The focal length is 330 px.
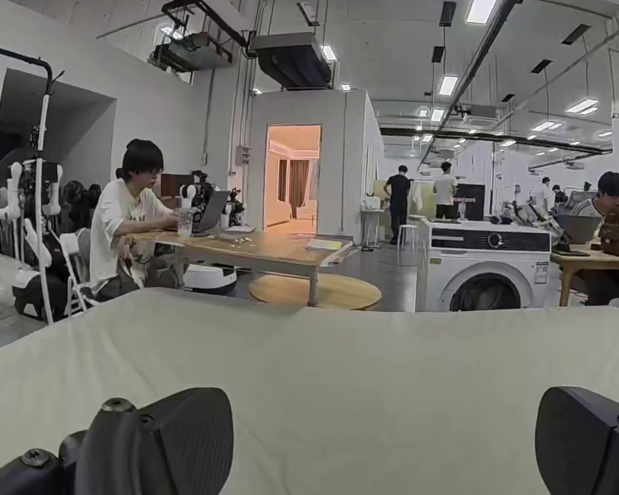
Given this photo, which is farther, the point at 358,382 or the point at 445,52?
the point at 445,52

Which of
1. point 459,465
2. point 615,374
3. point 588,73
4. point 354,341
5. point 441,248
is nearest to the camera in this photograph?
point 459,465

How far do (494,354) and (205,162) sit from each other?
6.14 m

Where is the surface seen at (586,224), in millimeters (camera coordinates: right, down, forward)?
(1530, -120, 1420)

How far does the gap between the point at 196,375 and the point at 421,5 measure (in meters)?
7.56

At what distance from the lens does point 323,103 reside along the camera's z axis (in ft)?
20.07

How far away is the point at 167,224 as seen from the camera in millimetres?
1556

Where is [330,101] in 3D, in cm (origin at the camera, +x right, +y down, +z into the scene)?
(32.9, -280.4, 608.6)

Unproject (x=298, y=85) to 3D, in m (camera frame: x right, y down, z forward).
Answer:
(-0.316, -3.104, 6.019)

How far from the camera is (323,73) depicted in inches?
219.98

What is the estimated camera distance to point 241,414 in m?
0.55

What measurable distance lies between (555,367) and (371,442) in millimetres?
494

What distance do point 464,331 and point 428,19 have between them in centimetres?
760.1

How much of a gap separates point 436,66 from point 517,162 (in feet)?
10.62

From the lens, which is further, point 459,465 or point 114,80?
point 114,80

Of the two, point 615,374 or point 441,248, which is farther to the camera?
point 441,248

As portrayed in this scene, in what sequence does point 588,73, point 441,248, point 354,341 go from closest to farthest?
point 354,341, point 441,248, point 588,73

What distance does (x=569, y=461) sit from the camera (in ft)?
0.22

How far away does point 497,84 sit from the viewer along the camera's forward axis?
708.9cm

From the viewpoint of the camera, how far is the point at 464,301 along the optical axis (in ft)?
4.58

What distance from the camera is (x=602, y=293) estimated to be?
160.7 cm

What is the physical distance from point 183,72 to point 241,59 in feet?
3.82

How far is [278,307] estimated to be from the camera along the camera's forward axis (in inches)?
46.53
